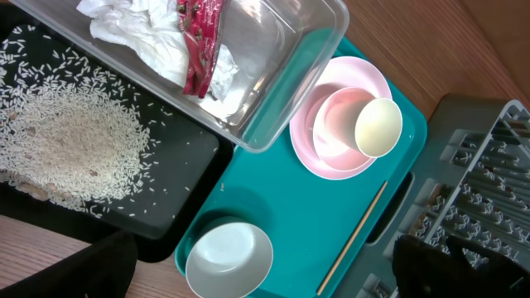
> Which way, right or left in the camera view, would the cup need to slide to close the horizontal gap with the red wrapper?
left
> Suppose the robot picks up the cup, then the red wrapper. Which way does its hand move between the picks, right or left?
left
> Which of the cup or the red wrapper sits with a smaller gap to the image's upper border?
the red wrapper
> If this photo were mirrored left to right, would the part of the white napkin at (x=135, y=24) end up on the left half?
no
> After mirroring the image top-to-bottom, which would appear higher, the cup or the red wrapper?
the cup
